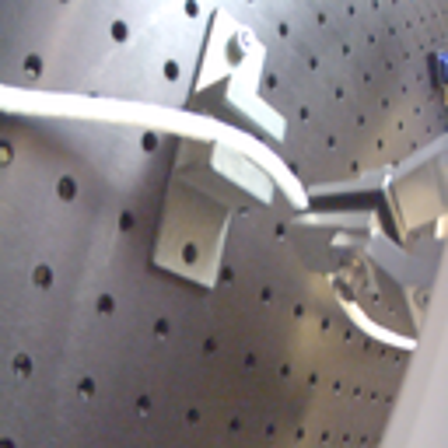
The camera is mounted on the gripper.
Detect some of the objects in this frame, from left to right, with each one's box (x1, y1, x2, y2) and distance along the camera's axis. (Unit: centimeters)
white cable: [0, 84, 308, 210], 10.0 cm
metal bracket: [154, 10, 287, 287], 13.7 cm

